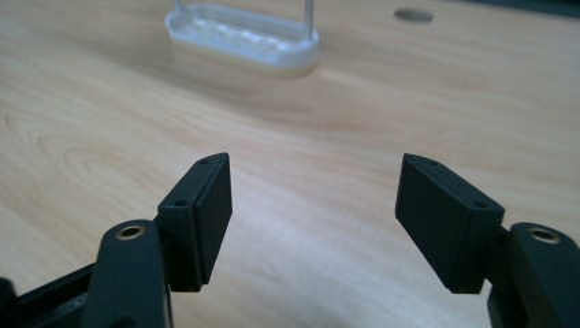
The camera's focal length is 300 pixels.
Which object, pixel (568, 220) or pixel (223, 189), has more distance to the camera?
Pixel (568, 220)
Does the camera see pixel (264, 294) from a shorter distance than pixel (372, 12)? Write 1 for yes and 0 for no.
1
Work out how far pixel (568, 220) is from pixel (174, 26). Say it as you would aloud.
Three hundred fifty-one millimetres
Estimate how far from the lens pixel (346, 55) is. Say it as you would aloud.
Three hundred millimetres
Please tell me the depth of pixel (116, 70) as seen from the camera. Say it as you would aloud.
Two hundred seventy-seven millimetres
